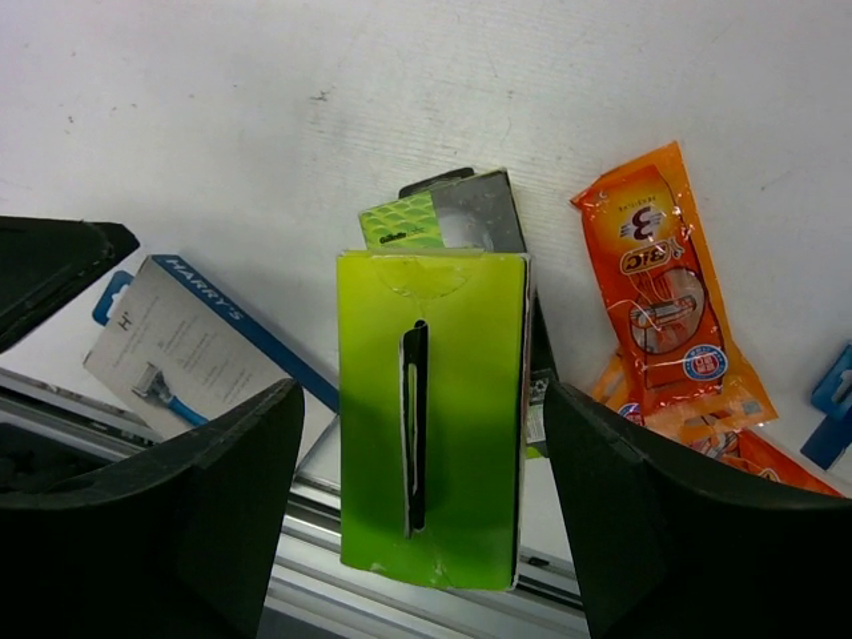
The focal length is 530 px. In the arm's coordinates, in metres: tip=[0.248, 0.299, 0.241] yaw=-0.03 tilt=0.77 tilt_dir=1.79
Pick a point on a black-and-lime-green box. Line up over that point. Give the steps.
Black-and-lime-green box: at (435, 320)
Spot straight below the gripper: (412, 383)
Error right in the image ~ 0.006 m
Error up in the image ~ 0.018 m
Image right, in the arm's axes = (cos(yaw), sin(yaw)) = (cos(-0.03), sin(-0.03)) = (1.000, -0.030)
Image up, in the arm's axes = (-sin(yaw), cos(yaw)) = (0.030, 1.000)
Move = error right * image right + error up * image up = 0.006 * (1.000, -0.030) + 0.018 * (0.030, 1.000) = (0.007, 0.018) m
New position = tip + move = (0.248, 0.299) + (0.007, 0.018) = (0.255, 0.317) m
Length of the move = sqrt(0.007**2 + 0.018**2) = 0.019 m
Already lined up (within 0.02 m)? 0.019 < 0.02, so yes
